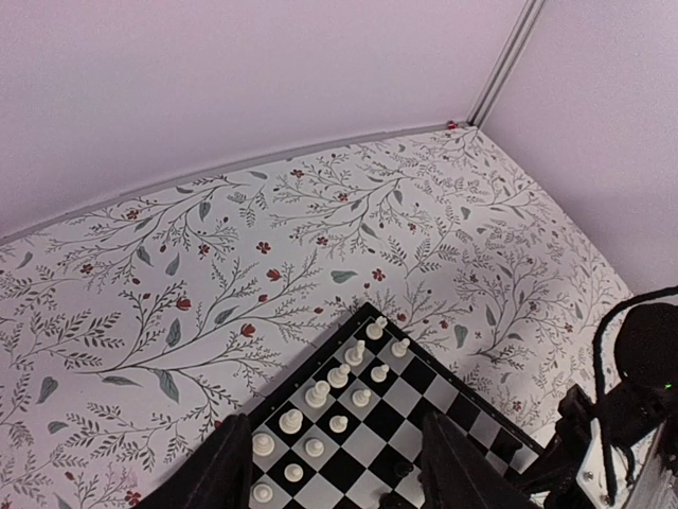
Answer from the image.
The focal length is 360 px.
[INFO] claw alignment to the board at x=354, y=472 (m; use signs: + is right and down): 0.015, 0.208
[INFO] forward distance from the jaw tips along the gripper's pointing direction to the board (m): 0.103
